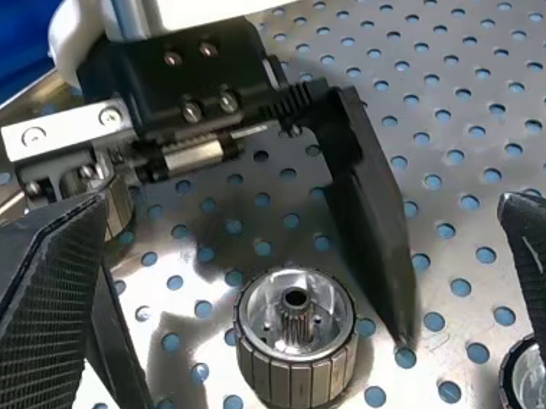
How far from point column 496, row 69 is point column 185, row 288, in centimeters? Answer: Best guess: 15.1 centimeters.
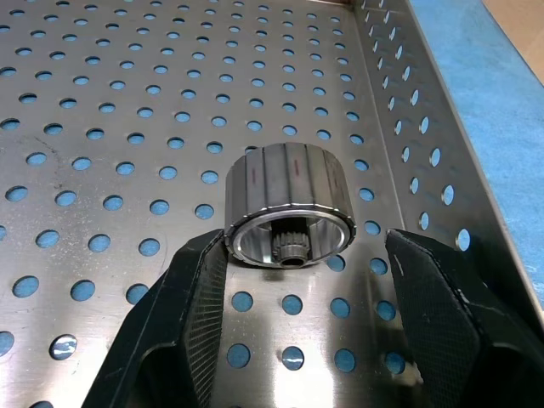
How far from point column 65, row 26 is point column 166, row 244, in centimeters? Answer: Best guess: 12.8 centimeters.
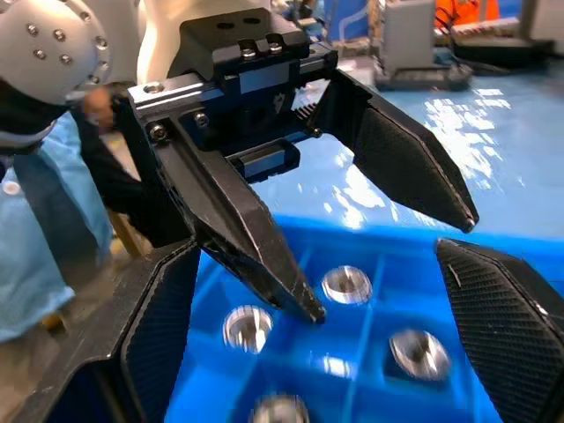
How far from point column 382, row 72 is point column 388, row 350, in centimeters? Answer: Best guess: 71.6 centimeters.
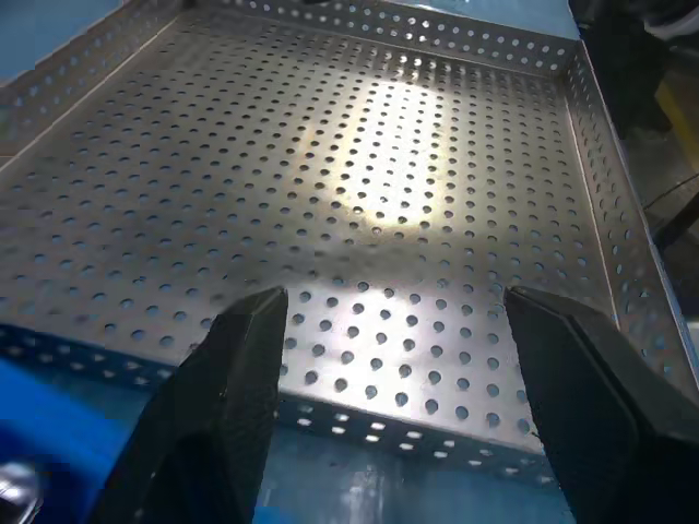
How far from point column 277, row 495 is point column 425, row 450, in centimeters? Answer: Best guess: 6.3 centimeters.
